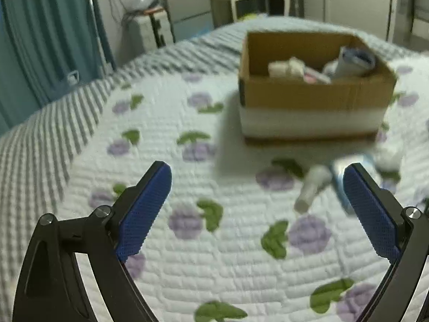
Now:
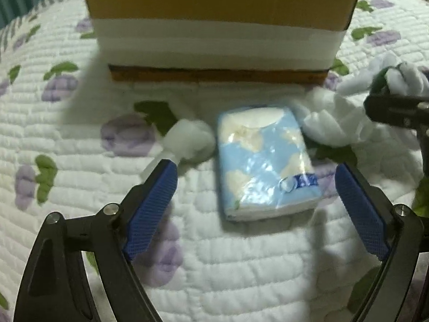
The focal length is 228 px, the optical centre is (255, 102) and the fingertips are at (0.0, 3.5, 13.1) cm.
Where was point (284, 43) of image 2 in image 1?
[355, 120]
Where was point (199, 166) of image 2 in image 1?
[325, 189]
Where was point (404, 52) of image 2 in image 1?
[422, 108]
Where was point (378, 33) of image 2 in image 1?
[404, 97]
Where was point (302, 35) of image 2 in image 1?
[365, 114]
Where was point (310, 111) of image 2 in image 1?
[375, 154]
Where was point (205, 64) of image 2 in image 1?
[314, 134]
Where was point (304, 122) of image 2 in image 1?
[374, 160]
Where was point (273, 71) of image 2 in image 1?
[349, 134]
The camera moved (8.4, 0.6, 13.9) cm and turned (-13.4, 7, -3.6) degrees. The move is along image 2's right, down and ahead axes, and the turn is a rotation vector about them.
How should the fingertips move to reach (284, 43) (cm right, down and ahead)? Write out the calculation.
Same point in image 1: (355, 120)
Lens distortion: too large to triangulate
Estimated depth ≈ 16.9 cm
Right of the camera = (x − centre x) × depth ÷ focal length = (284 − 255) × 16.9 ÷ 228 = 2.1 cm
Down from the camera = (y − centre y) × depth ÷ focal length = (43 − 102) × 16.9 ÷ 228 = -4.4 cm
Offset = (right, down, depth) − fingertips = (2.1, -4.4, 16.9) − (0.0, 3.5, 13.1) = (2.1, -7.9, 3.8) cm
Would closing now pinch that exact spot? no
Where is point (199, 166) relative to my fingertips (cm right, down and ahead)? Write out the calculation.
Same point in image 1: (325, 189)
Lens distortion: too large to triangulate
Estimated depth ≈ 14.1 cm
Right of the camera ≈ -3.7 cm
Down from the camera ≈ 4.2 cm
Offset = (right, down, depth) − fingertips = (-3.7, 4.2, 14.1) − (0.0, 3.5, 13.1) = (-3.7, 0.7, 1.0) cm
Would closing now pinch that exact spot? maybe
